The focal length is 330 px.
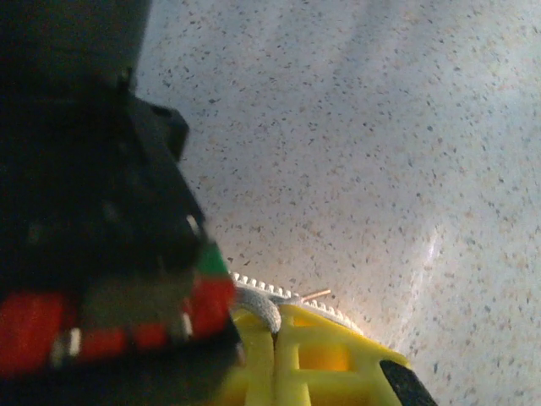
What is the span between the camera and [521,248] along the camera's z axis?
207mm

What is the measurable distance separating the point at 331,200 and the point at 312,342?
0.141 m

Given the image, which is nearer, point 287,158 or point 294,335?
point 294,335

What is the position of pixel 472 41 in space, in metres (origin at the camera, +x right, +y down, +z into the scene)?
(0.144, -0.115, 0.232)

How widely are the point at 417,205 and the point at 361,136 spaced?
56 mm

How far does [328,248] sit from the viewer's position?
0.199 meters

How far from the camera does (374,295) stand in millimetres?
196

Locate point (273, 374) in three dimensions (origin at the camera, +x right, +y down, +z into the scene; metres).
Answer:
(0.001, 0.031, 0.059)

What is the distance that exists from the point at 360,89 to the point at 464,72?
7.7 cm

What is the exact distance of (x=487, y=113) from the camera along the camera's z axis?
223mm

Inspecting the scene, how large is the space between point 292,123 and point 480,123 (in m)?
0.128

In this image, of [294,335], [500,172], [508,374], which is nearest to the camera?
[294,335]

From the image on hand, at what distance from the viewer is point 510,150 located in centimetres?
21.9

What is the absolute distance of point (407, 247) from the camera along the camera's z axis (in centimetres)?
20.3

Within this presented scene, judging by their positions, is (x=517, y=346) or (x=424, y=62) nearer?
(x=517, y=346)

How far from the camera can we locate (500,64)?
0.230m

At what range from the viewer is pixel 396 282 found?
0.651 ft

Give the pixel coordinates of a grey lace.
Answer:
[260,307]
